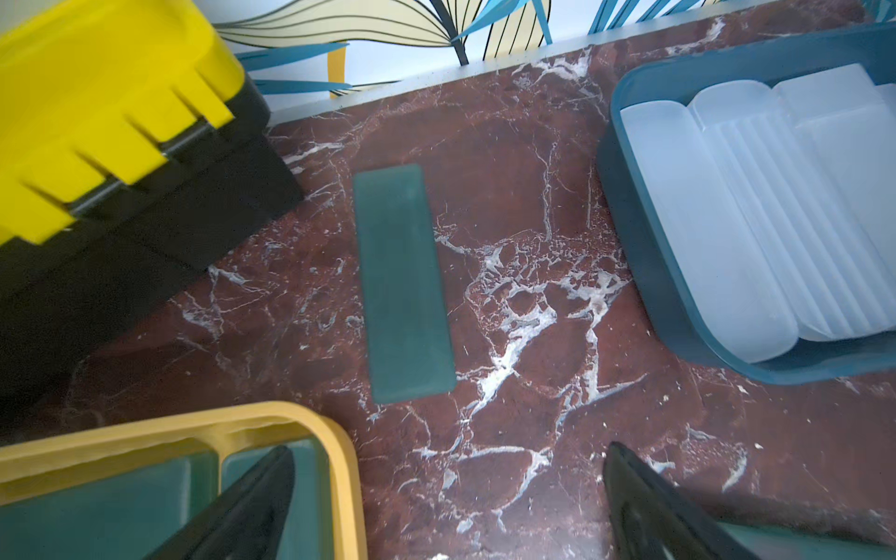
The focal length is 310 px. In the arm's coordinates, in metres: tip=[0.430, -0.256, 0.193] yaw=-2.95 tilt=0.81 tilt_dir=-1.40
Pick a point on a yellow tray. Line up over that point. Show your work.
Yellow tray: at (145, 433)
Spot straight below the gripper: (442, 417)
Error right in the image ≈ -0.185 m
Error up in the image ≈ -0.005 m
Image right, in the arm's axes = (cos(yaw), sin(yaw)) = (cos(-2.95), sin(-2.95)) = (-0.982, -0.190)
Image up, in the arm's axes = (-sin(yaw), cos(yaw)) = (0.190, -0.982)
Move = error right × image right + error up × image up = -0.185 × (-0.982, -0.190) + (-0.005) × (0.190, -0.982) = (0.181, 0.040) m
Goal = tip + move = (0.430, -0.256) + (0.181, 0.040) = (0.611, -0.216) m
Length of the move = √(0.181² + 0.040²) = 0.185 m
Already lined up (within 0.02 m)? 0.185 ≥ 0.02, so no
